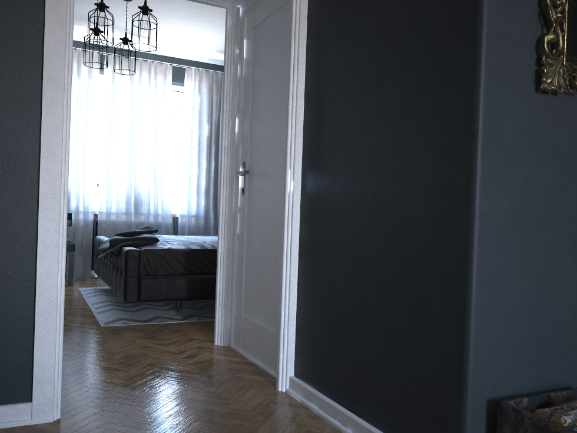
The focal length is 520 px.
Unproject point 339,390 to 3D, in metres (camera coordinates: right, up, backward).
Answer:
(0.21, -0.72, -2.14)

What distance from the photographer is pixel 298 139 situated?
2.50 meters

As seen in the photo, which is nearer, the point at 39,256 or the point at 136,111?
the point at 39,256

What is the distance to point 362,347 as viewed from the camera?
2.01 m

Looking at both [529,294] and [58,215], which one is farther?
[58,215]

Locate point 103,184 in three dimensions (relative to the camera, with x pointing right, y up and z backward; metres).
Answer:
(-2.29, 0.39, -6.46)

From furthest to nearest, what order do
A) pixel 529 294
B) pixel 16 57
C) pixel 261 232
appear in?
1. pixel 261 232
2. pixel 16 57
3. pixel 529 294

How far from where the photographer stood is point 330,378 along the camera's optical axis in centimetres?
221

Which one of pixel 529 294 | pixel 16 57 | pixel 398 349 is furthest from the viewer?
pixel 16 57

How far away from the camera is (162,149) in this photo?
6.73 metres

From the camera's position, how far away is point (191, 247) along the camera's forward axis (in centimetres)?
426

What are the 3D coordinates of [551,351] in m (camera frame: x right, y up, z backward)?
(0.85, -0.44, -1.69)

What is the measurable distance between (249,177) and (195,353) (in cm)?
112

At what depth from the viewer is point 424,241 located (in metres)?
1.72

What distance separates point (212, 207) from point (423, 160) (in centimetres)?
557

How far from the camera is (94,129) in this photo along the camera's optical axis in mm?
6422

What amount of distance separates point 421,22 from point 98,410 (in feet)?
6.45

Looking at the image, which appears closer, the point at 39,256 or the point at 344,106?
the point at 39,256

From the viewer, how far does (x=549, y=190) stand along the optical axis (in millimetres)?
1667

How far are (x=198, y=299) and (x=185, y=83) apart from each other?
148 inches

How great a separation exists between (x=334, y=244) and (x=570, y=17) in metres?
1.16

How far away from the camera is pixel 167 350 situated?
317 centimetres

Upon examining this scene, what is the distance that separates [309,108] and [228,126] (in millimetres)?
1019
